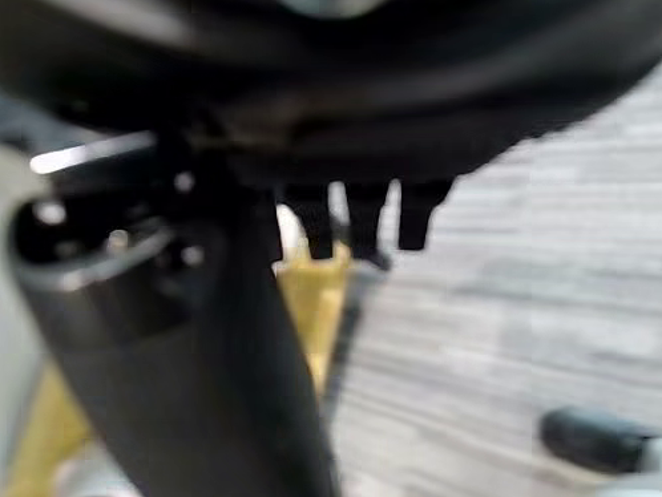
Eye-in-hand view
Which has more distance from the camera: pixel column 259, row 481 or pixel column 451, row 263?

Pixel column 451, row 263

Which has more distance from the camera: pixel column 496, row 300 or pixel column 153, row 223?

Pixel column 496, row 300

Which has more distance from the camera: pixel column 229, row 437 or pixel column 104, row 77?

Pixel column 229, row 437

What's the spatial distance between pixel column 209, row 140 and pixel column 496, row 300, in centimeters?

About 58.4 cm

Now find how far pixel column 153, row 223 is from pixel column 259, row 481. In centimeters, please.

About 5.7 cm

How far from the camera would you say pixel column 209, row 140 is, in centimeters?

About 6.2 cm

Compute the norm of the vector from pixel column 229, row 437 to pixel column 104, row 77. In centimeters, please.

About 6.3 cm

